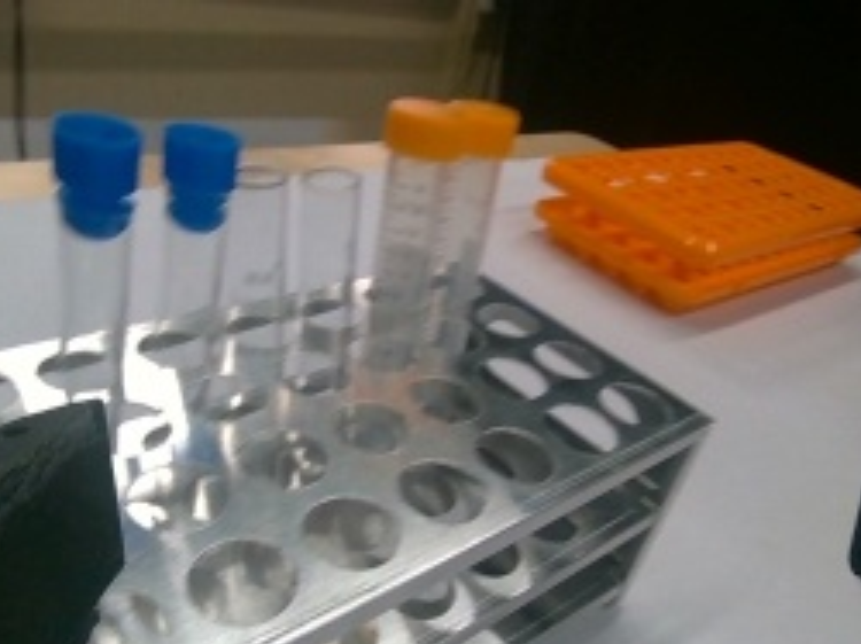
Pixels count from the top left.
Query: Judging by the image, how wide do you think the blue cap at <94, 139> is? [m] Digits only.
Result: 0.014
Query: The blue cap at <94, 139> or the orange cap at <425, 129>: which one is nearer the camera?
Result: blue cap
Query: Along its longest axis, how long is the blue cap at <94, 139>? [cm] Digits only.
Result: 2.1
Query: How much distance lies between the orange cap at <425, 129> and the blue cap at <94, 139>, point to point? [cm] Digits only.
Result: 8.6
